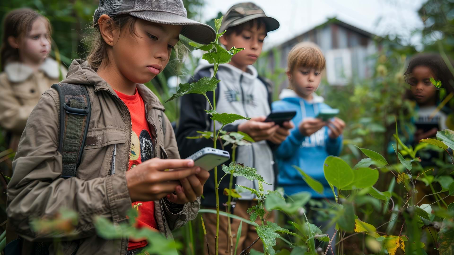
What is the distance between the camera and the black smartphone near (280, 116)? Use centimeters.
155.3 cm
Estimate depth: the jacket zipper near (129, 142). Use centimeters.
107.3 cm
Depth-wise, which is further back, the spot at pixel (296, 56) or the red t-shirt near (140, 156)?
the spot at pixel (296, 56)
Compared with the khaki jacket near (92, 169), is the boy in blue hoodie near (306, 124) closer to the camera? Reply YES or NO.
NO
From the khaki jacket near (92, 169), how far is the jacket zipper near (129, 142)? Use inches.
4.6 in
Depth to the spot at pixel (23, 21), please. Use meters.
1.500 m
